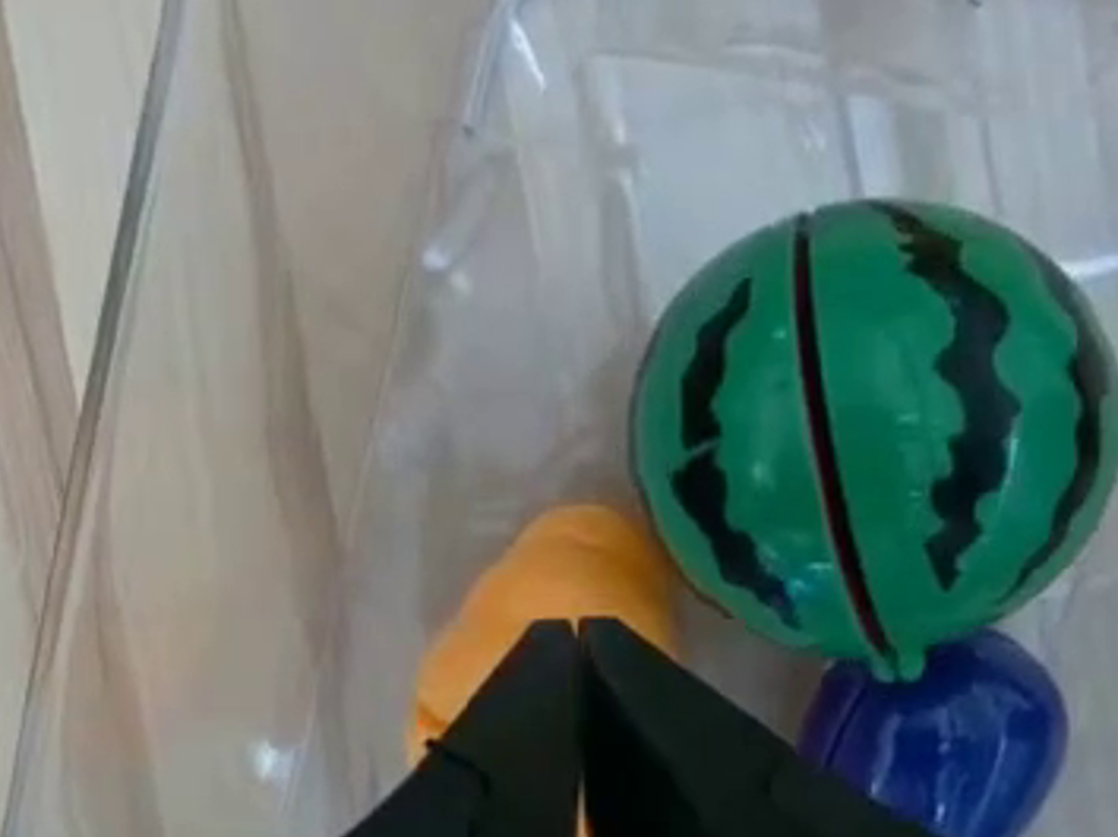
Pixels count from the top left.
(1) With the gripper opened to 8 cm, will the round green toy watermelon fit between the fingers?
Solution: Yes.
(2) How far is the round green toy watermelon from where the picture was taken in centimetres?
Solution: Roughly 11.2 cm.
